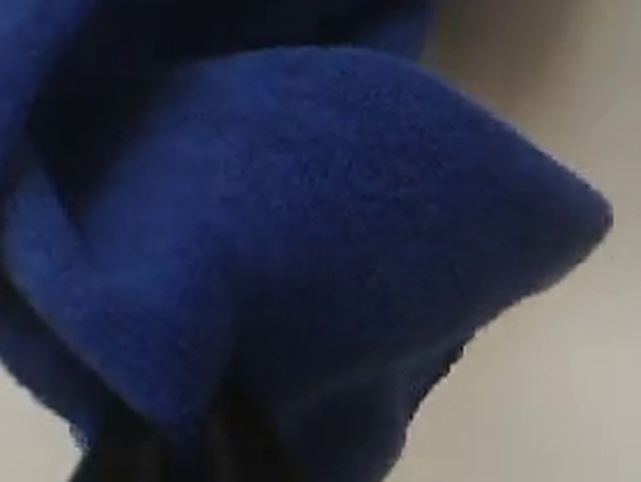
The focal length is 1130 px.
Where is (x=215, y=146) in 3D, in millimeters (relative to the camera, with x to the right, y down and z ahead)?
(-12, -11, 129)

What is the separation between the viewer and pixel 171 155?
0.425 feet

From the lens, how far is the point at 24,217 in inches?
4.64

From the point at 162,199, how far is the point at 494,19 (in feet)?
0.57

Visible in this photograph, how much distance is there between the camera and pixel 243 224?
0.403 ft

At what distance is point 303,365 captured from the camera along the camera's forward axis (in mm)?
128

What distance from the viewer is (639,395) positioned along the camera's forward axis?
312mm

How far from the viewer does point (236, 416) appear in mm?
109

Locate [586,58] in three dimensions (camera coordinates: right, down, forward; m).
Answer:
(0.063, -0.044, 0.281)

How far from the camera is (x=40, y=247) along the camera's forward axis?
11.5 cm

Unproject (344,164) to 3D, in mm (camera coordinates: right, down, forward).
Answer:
(3, -9, 130)

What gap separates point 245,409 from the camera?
0.11m

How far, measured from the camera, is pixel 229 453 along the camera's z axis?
101 mm
